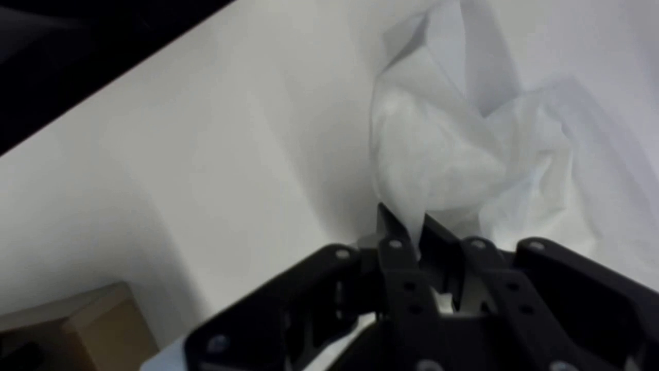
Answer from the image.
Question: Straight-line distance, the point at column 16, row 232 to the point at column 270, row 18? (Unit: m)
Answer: roughly 0.249 metres

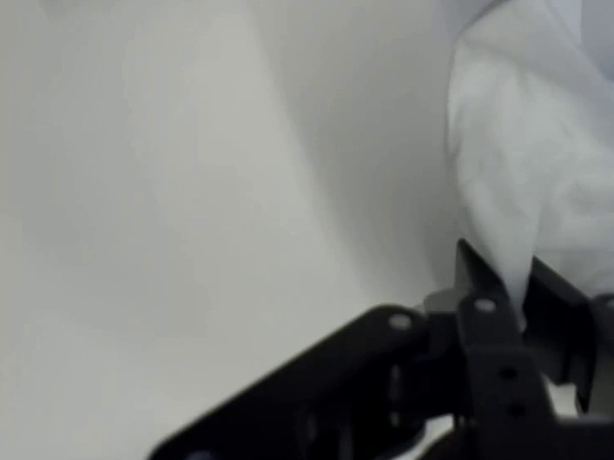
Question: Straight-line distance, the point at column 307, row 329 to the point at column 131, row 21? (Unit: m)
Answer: roughly 0.128 metres

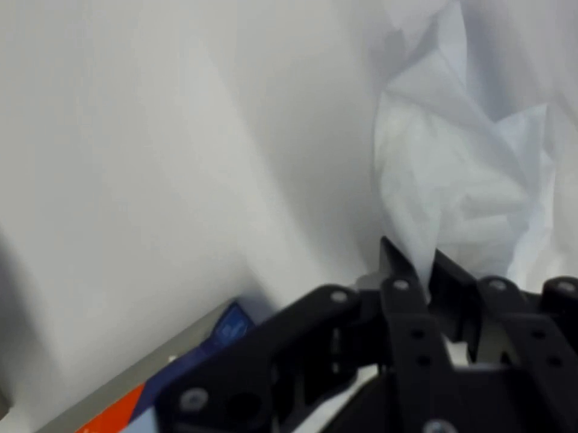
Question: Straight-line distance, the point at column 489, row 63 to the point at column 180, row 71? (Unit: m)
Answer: roughly 0.143 metres

